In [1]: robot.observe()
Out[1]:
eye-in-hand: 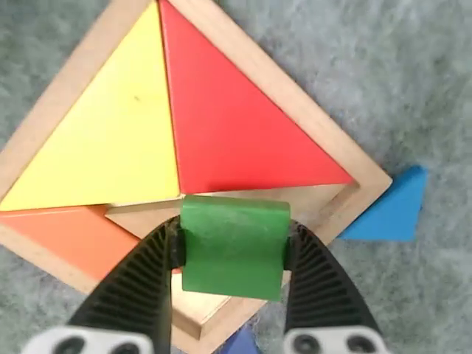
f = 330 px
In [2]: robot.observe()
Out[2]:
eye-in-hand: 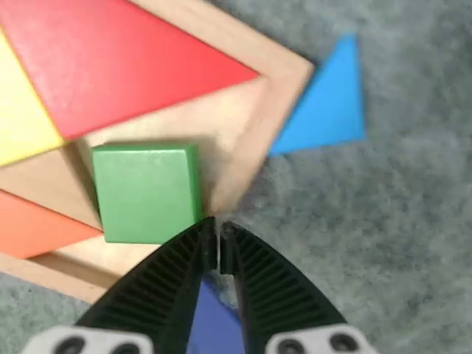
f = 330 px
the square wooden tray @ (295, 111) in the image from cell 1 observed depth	4.9 inches.
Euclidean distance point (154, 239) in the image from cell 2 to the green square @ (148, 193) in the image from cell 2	0.7 inches.
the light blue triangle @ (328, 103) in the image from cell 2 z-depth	4.4 inches.
